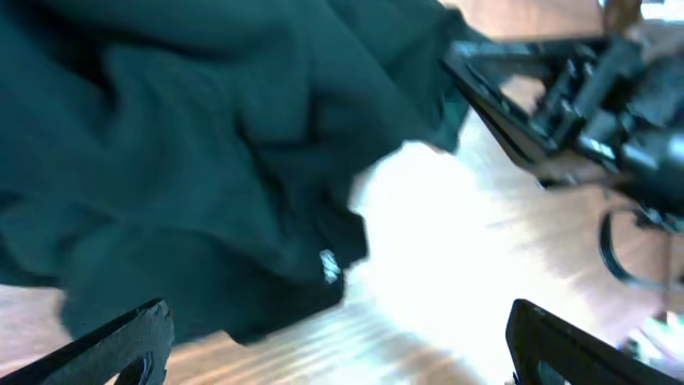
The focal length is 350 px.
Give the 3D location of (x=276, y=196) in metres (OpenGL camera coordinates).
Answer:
(-0.031, -0.001, -0.161)

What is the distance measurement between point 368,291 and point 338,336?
42 millimetres

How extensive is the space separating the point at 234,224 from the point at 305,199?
45 millimetres

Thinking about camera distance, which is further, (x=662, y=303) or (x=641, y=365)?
(x=662, y=303)

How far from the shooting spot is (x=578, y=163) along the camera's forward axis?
0.520 ft

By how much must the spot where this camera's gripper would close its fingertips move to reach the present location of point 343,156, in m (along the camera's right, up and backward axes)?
(0.001, 0.053, -0.086)

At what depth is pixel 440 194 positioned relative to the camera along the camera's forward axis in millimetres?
318

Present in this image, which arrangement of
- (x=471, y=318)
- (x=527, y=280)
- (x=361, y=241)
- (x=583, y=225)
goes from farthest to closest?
(x=583, y=225), (x=527, y=280), (x=471, y=318), (x=361, y=241)

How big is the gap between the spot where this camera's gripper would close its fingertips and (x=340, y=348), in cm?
20.2

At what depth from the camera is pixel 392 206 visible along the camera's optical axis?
0.29m

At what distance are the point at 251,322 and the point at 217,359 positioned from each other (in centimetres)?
5.5

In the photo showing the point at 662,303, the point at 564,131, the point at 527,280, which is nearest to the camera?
the point at 564,131

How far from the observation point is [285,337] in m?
0.25

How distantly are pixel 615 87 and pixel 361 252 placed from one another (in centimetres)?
15.8

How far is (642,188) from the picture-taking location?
6.44 inches

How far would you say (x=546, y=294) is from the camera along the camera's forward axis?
43.9 cm

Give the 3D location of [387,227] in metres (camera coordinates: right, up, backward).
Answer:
(0.037, -0.028, -0.288)

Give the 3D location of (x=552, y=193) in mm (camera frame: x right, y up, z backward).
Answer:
(255, 1, -419)

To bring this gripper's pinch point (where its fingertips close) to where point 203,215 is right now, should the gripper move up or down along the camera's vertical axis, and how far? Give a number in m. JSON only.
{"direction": "up", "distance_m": 0.025}

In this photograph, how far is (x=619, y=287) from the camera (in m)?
0.56

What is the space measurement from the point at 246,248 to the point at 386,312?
18.0 centimetres

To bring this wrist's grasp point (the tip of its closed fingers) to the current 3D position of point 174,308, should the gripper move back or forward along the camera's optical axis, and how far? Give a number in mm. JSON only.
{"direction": "forward", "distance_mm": 69}

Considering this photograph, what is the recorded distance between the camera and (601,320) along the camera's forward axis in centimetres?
53.6

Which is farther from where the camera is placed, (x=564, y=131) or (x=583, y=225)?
(x=583, y=225)

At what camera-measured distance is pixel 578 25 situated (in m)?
0.41

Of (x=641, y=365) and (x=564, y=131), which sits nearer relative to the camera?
(x=641, y=365)

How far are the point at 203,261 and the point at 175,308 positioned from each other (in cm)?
2.6
